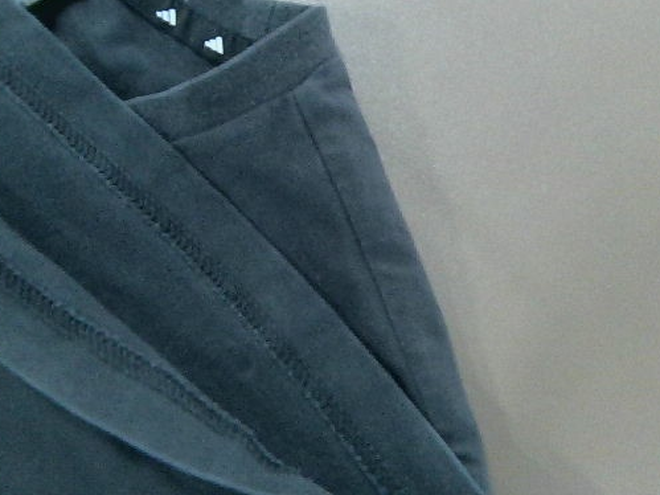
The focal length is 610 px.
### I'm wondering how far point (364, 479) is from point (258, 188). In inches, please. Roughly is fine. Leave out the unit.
3

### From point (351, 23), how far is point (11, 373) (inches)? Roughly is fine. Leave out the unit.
6

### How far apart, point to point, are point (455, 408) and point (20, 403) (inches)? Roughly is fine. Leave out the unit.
5

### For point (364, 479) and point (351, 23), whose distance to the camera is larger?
point (351, 23)

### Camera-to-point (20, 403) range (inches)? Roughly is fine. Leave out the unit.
7

